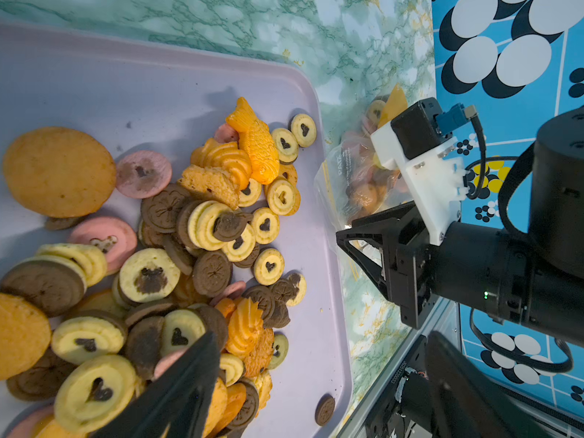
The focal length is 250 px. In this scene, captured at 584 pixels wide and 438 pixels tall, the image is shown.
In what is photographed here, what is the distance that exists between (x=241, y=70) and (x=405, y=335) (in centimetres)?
46.8

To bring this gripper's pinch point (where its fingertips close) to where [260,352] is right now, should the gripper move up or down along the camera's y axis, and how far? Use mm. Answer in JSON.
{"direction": "down", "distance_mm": 61}

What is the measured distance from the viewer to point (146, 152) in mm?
165

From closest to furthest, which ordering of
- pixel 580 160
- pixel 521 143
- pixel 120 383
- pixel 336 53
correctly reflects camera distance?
pixel 580 160 < pixel 120 383 < pixel 336 53 < pixel 521 143

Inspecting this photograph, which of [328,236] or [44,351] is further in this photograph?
[328,236]

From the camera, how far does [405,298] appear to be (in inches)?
6.81

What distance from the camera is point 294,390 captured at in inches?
10.84

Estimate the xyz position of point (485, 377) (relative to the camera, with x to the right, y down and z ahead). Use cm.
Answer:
(5.7, 4.4, 6.9)

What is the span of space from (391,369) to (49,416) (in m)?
0.42

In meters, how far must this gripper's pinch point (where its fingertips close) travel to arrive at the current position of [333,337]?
0.23

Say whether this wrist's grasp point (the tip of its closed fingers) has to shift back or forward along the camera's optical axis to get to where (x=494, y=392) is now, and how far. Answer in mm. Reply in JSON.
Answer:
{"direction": "back", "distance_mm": 34}

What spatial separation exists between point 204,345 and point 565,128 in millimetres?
181

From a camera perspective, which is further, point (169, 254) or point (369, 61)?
point (369, 61)

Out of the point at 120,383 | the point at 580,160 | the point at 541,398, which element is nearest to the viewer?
the point at 580,160

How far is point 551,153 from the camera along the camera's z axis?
0.10 m

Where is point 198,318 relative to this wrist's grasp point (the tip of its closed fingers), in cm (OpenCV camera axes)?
(-6.6, 1.0, 6.1)

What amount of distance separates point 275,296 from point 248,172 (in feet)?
0.36

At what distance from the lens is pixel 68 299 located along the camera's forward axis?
0.14m

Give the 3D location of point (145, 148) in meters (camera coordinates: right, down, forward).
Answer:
(-0.095, -0.044, 0.171)

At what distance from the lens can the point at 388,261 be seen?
0.18 m

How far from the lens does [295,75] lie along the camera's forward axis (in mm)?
233

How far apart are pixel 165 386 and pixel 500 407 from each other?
8.8 centimetres

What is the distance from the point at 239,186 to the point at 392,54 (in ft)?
1.09

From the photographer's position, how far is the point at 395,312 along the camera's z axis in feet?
1.36

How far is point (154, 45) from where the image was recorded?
0.16 meters

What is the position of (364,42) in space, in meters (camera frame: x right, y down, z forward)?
(0.098, -0.221, 0.308)
